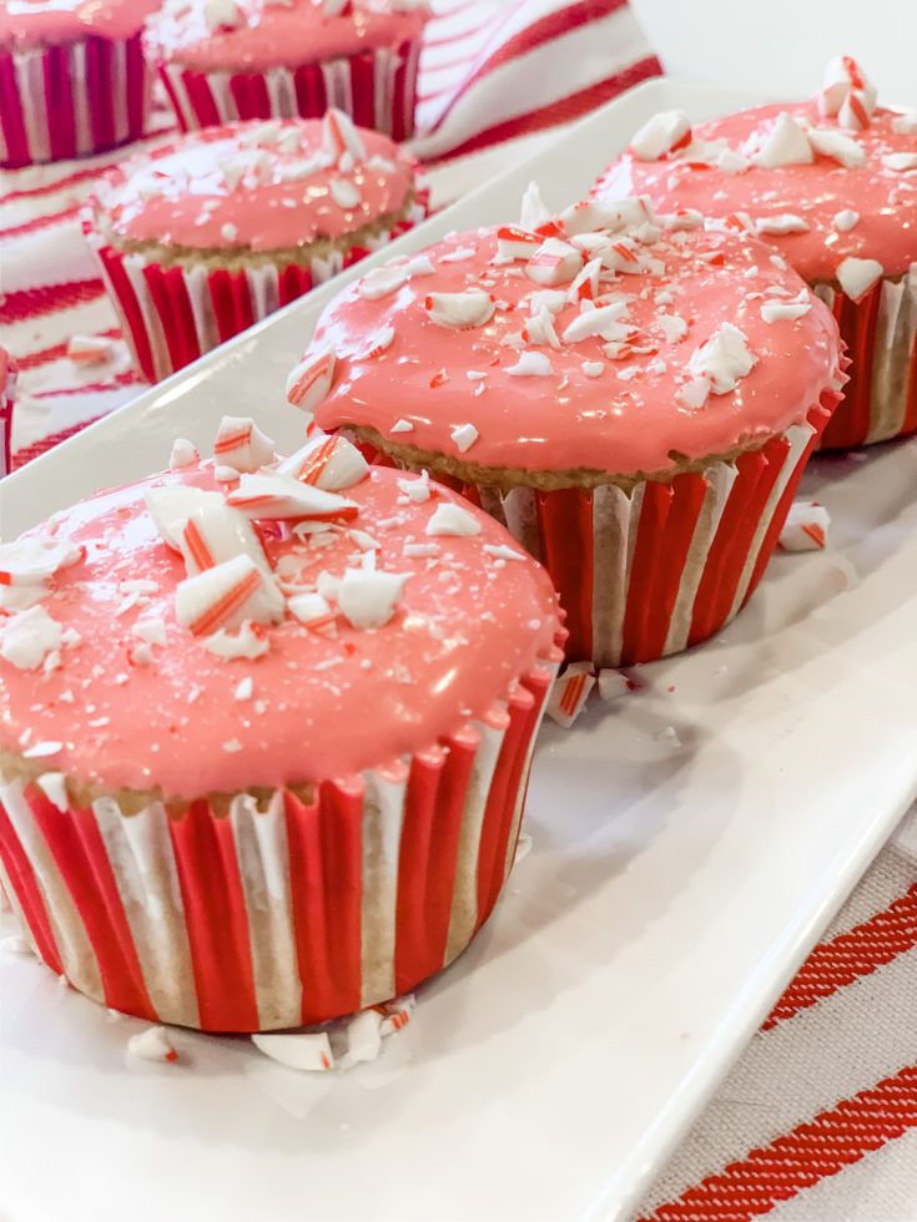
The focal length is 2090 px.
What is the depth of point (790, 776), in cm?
27.5
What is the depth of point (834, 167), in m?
0.328
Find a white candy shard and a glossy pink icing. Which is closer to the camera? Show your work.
White candy shard: at (288, 499), depth ≈ 24.8 cm
Glossy pink icing: at (573, 398), depth ≈ 27.5 cm
Depths: 24.8 < 27.5
Closer: white candy shard
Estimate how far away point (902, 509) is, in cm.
32.6
